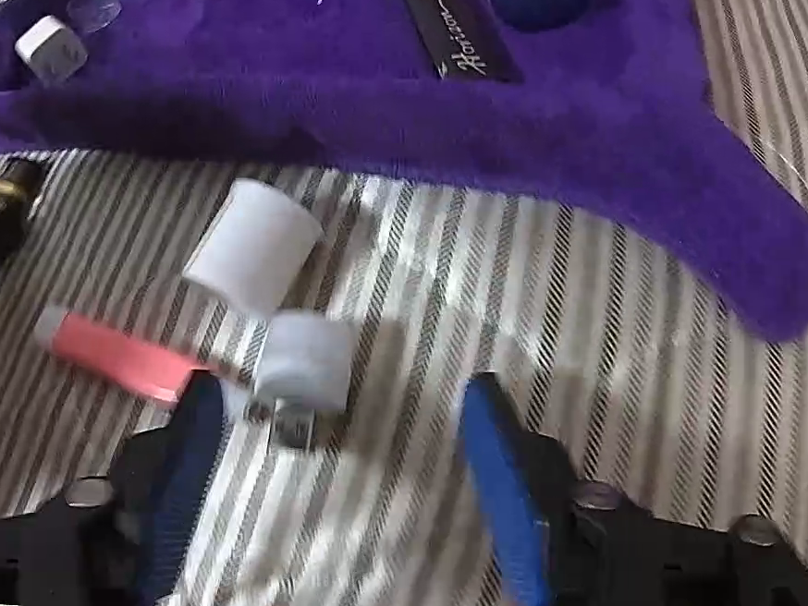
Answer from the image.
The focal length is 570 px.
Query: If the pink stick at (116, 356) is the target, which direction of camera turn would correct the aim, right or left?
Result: left
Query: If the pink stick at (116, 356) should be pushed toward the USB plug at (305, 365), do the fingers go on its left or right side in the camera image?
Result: left
